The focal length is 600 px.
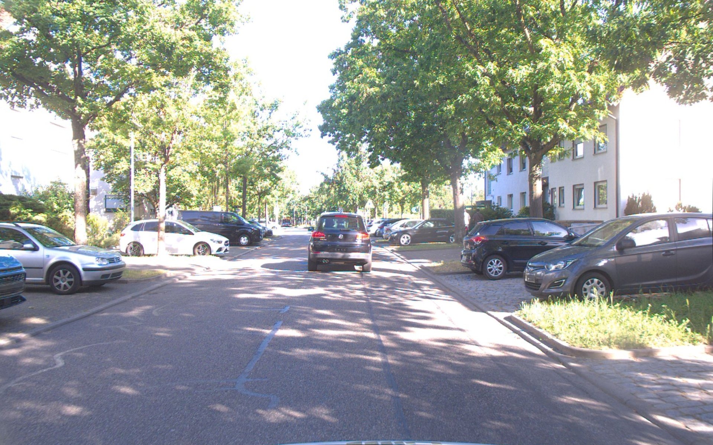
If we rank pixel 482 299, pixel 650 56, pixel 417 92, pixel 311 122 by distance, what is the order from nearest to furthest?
1. pixel 650 56
2. pixel 482 299
3. pixel 417 92
4. pixel 311 122

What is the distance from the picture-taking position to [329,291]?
40.5 ft

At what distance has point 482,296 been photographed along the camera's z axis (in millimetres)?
12195

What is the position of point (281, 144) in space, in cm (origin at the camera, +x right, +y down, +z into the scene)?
(-613, -541, 4547)

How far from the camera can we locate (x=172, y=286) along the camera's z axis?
45.8ft

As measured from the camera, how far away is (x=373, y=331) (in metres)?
8.07

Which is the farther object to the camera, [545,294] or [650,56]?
[545,294]

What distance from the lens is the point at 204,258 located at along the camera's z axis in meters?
21.9

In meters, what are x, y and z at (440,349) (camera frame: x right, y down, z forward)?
(0.94, 1.49, 7.18)

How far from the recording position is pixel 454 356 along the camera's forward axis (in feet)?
22.2

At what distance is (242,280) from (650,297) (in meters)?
9.33

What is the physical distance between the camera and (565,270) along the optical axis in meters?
10.1

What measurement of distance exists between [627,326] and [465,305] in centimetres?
382

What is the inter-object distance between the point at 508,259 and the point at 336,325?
7.87m

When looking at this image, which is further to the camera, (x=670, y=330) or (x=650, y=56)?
(x=650, y=56)

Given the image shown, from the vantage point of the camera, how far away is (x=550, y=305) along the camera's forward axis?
9299 mm

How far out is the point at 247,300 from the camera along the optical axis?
1095 centimetres

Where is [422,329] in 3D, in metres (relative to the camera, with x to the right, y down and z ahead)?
(0.84, 1.47, 8.34)

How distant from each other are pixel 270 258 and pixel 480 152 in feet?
51.7

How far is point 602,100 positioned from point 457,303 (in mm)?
9119

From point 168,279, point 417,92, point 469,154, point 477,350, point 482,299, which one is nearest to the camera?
point 477,350

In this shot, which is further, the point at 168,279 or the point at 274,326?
the point at 168,279

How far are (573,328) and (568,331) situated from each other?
9cm
